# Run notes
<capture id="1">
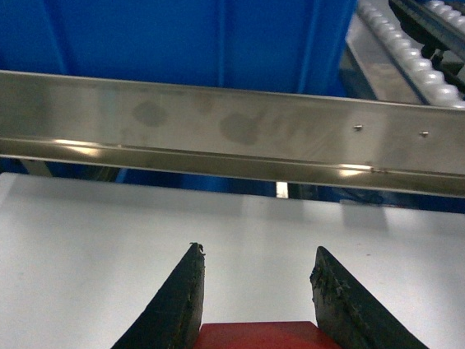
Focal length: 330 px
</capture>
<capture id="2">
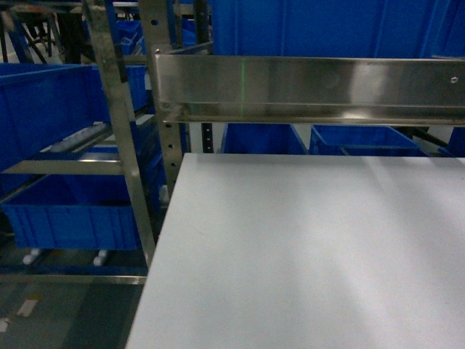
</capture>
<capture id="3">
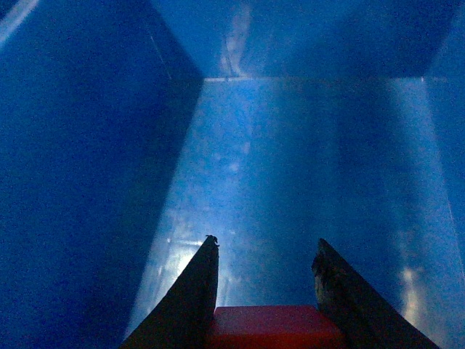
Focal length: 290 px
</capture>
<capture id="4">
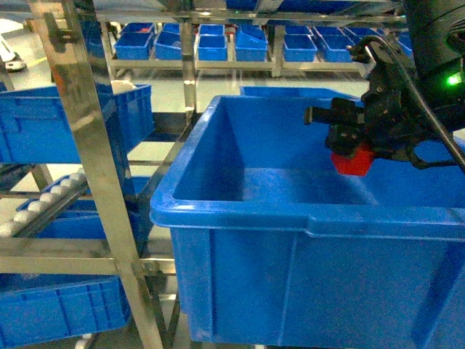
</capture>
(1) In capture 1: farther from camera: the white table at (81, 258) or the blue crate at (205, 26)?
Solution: The white table
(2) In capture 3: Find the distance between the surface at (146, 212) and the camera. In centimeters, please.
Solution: 30.0 centimetres
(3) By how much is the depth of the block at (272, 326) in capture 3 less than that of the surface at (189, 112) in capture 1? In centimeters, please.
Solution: 21.2 centimetres
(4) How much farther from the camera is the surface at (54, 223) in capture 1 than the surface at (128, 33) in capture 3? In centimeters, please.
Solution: 9.5 centimetres
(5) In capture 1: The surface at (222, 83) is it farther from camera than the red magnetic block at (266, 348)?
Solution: Yes
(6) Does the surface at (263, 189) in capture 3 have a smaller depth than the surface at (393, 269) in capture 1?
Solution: Yes
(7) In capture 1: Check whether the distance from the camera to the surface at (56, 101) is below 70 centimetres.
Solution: Yes
